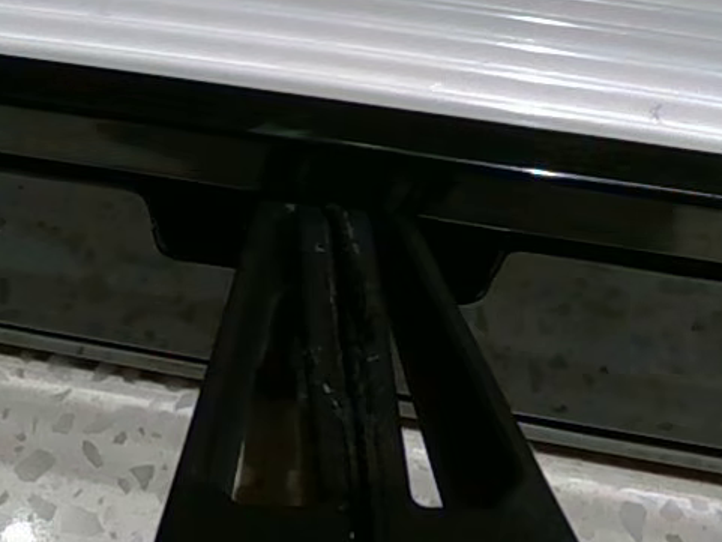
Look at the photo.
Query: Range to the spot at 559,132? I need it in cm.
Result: roughly 10.9 centimetres
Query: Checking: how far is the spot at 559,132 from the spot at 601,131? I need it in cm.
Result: roughly 0.5 centimetres
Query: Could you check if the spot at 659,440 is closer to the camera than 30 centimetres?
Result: yes
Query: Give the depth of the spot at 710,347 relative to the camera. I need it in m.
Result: roughly 0.126 metres
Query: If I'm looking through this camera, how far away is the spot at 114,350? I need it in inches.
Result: roughly 6.0 inches
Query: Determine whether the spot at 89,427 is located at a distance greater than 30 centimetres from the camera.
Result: no
